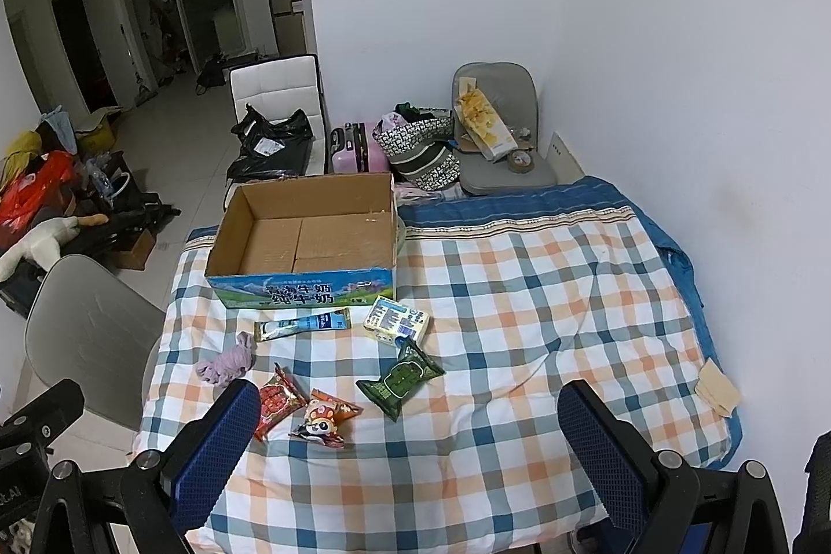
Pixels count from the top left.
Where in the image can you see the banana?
Not in the image.
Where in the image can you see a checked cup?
No checked cup in view.
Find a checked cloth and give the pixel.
(528, 327)
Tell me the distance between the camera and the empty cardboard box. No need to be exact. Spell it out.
Seven hundred forty-five millimetres.
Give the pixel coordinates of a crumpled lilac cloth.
(227, 366)
